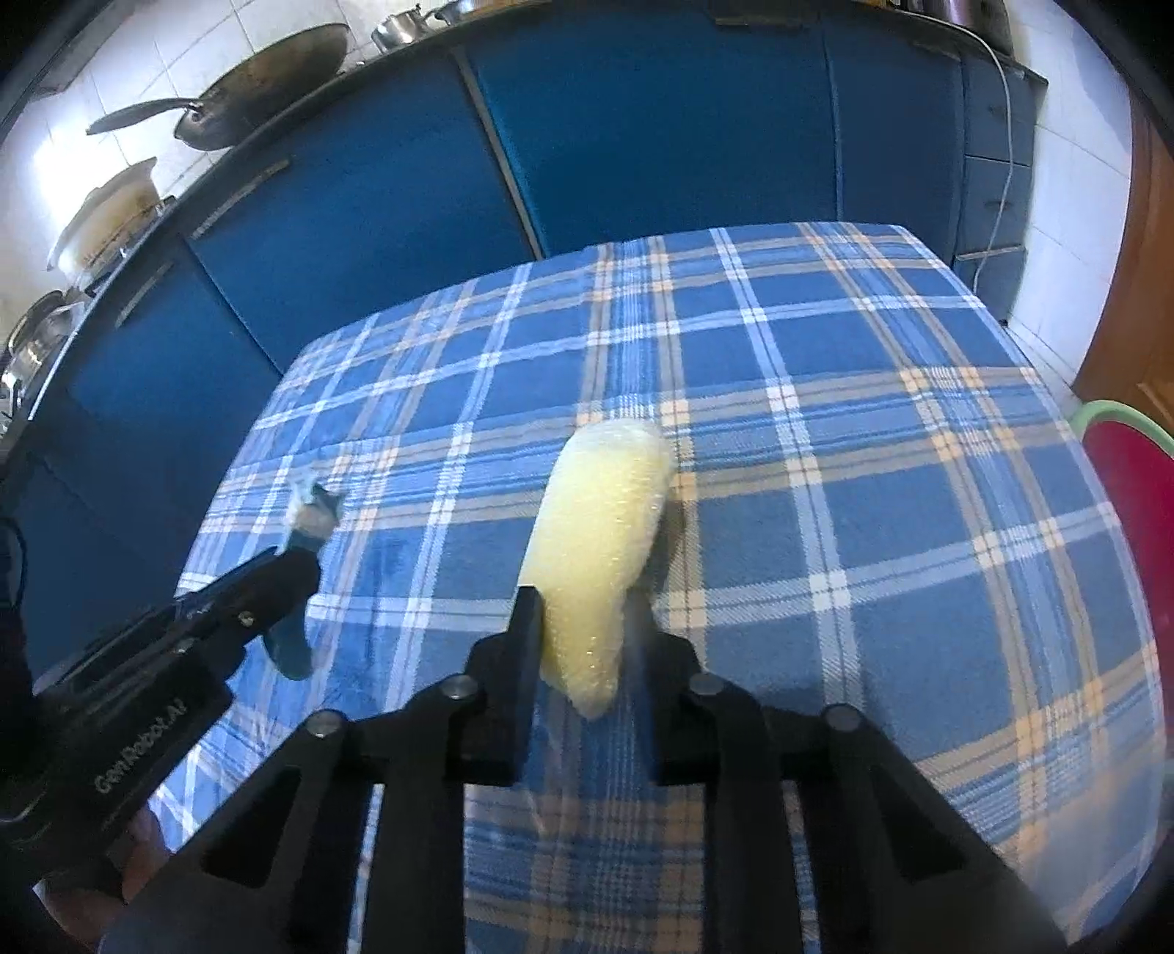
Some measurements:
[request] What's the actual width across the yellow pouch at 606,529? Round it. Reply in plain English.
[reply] The physical width of the yellow pouch at 606,529 comes out to 3 cm.
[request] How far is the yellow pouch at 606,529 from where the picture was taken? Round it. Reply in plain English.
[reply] Measured from the camera, the yellow pouch at 606,529 is 12 cm away.
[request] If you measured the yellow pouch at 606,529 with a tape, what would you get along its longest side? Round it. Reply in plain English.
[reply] From one end to the other, the yellow pouch at 606,529 is roughly 8 cm.
